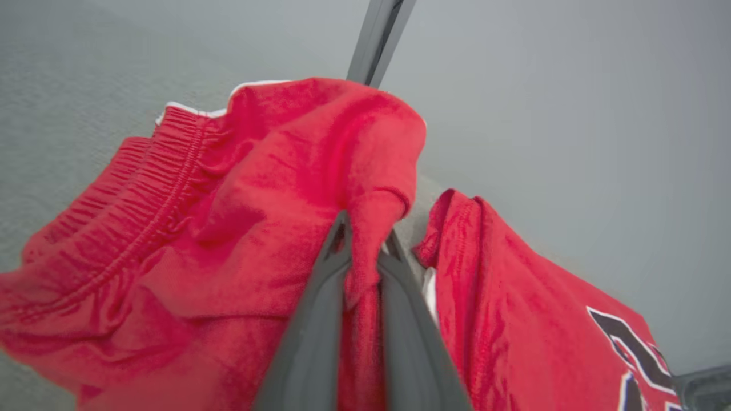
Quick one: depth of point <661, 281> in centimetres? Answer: 55.8 cm
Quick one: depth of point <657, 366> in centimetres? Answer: 19.8 cm
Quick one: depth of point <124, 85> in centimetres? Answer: 20.9 cm
